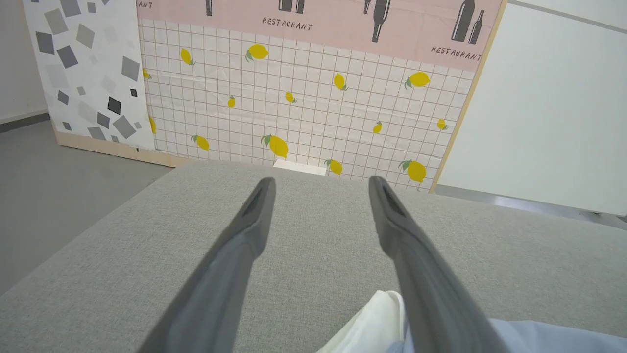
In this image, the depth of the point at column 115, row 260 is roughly 0.269 m.
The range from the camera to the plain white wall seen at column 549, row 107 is 0.999 m.
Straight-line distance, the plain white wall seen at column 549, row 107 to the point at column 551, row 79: 0.120 m.
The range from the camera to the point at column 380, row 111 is 0.925 m.
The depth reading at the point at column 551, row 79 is 0.953 m.
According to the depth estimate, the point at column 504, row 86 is 0.986 m from the camera.
